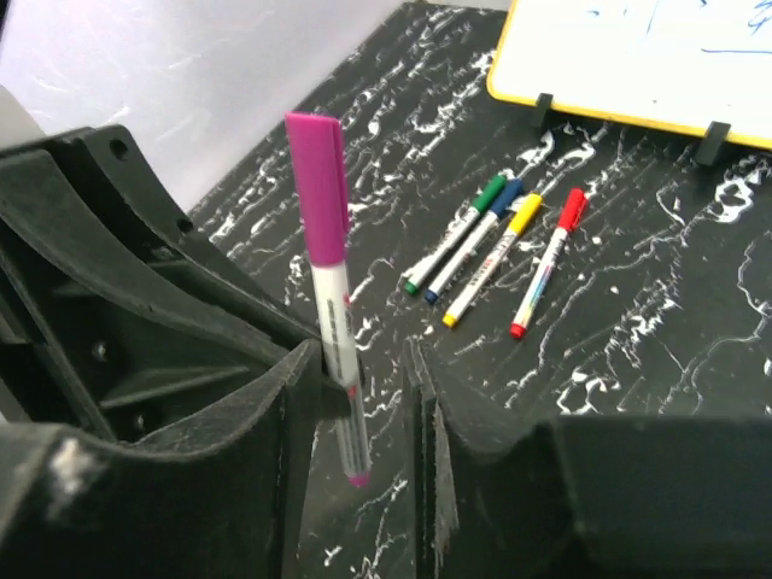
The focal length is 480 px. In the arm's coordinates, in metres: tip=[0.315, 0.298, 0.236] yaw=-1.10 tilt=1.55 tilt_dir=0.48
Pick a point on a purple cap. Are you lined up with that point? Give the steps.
Purple cap: at (315, 135)
Where the gripper would land if it went straight down: (361, 347)
Offset right in the picture: about 0.017 m (measured parallel to the ground, though from here the point appears left of the landing spot)
Offset up in the picture: about 0.022 m
Picture right, in the arm's axes = (cos(yaw), sin(yaw)) = (cos(-1.10), sin(-1.10)) = (0.454, -0.891)
Picture up, in the arm's axes = (-sin(yaw), cos(yaw)) = (0.891, 0.454)
Move = offset right * picture right + offset up * picture up = 0.017 * (0.454, -0.891) + 0.022 * (0.891, 0.454) = (0.027, -0.005) m
New position = tip + move = (0.315, 0.298) + (0.027, -0.005) = (0.342, 0.293) m
Distance to move = sqrt(0.027^2 + (-0.005)^2) = 0.027 m
Lined up (within 0.02 m)? 0.027 >= 0.02, so no
